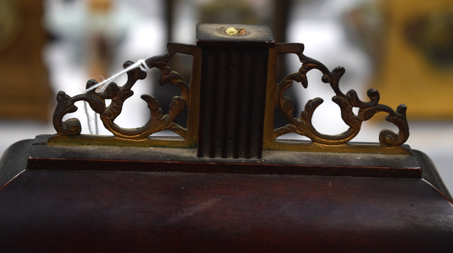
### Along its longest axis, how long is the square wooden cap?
About 36 mm.

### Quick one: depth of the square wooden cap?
About 430 mm.

